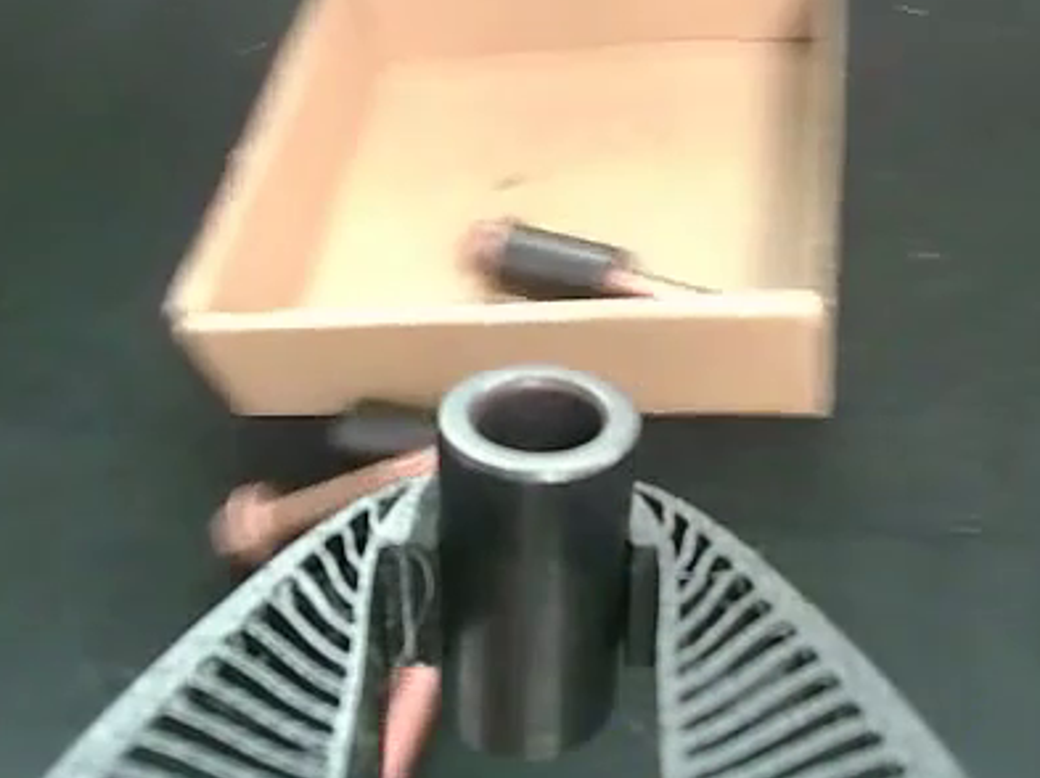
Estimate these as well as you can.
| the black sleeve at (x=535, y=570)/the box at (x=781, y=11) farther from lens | box |
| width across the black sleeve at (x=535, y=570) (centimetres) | 2 |
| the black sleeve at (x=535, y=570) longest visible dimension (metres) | 0.04 |
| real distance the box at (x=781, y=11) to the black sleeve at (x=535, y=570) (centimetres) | 30 |
